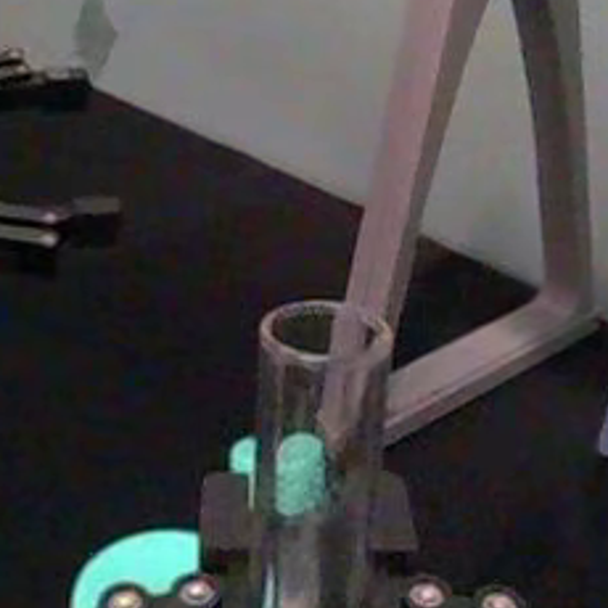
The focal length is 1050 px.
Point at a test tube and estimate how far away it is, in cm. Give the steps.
Pixel: (294, 569)
Edges: (253, 507), (370, 511)
Size in pixels = √((370 - 253)² + (511 - 507)²) = 117 px
Actual size ≈ 1.5 cm
Depth = focal length × actual size / size in pixels = 1050 × 1.5 / 117 = 13.5 cm
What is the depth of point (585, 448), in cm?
42.2
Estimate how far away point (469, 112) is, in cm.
56.3
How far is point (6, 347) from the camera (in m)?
0.494
